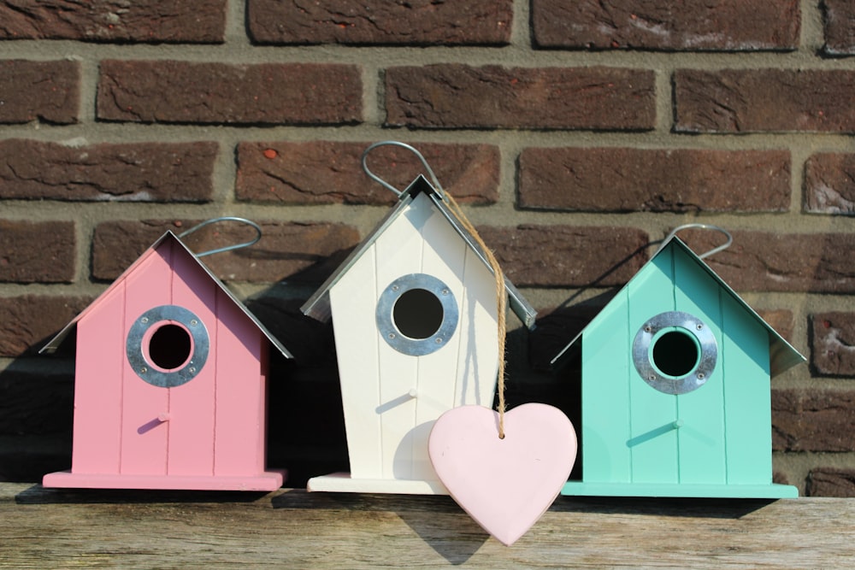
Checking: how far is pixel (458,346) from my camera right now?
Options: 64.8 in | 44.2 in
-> 44.2 in
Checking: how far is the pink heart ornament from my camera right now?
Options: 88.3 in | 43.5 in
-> 43.5 in
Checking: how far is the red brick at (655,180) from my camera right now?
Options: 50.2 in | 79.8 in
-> 50.2 in
